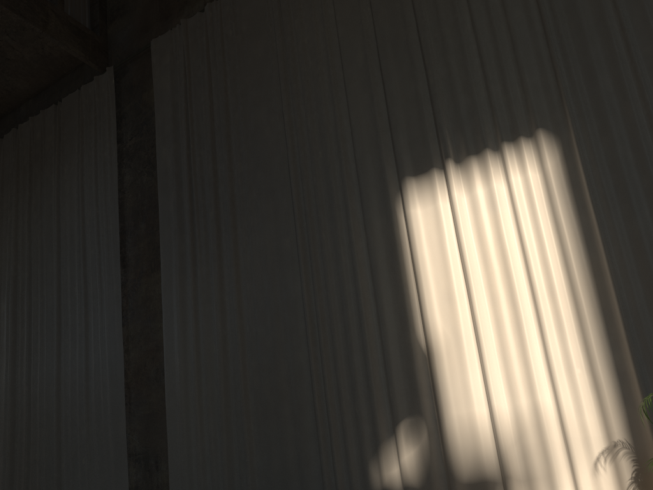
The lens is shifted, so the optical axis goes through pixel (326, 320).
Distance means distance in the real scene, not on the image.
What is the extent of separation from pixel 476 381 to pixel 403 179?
102 inches

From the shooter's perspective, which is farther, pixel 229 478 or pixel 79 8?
pixel 79 8

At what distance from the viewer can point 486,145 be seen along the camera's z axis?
6.41 meters

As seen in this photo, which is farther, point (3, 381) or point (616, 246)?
point (3, 381)

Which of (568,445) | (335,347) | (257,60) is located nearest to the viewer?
(568,445)

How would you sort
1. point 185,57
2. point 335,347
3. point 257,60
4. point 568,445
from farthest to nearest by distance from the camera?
point 185,57, point 257,60, point 335,347, point 568,445

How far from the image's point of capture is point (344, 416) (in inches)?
267

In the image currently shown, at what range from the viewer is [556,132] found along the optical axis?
6084 mm

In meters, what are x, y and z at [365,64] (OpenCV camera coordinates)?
(0.51, -3.41, 7.47)

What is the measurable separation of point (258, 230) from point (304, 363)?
2.09 meters

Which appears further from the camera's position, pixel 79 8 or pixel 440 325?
pixel 79 8

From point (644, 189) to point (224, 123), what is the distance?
5.84 m

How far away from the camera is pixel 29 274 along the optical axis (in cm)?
1064

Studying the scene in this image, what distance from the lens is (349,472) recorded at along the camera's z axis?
6654 mm

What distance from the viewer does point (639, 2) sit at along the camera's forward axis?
19.1 ft

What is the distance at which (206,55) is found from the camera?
9.01 m

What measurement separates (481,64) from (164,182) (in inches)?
203

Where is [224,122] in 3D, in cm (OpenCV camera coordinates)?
(-157, -303, 857)

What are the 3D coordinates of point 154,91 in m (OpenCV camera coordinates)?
(-2.96, -3.93, 9.60)

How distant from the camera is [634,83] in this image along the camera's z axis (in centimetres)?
575

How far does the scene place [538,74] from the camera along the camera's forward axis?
6.27 metres

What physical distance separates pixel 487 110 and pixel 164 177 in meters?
5.20

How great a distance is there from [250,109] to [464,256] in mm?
4213
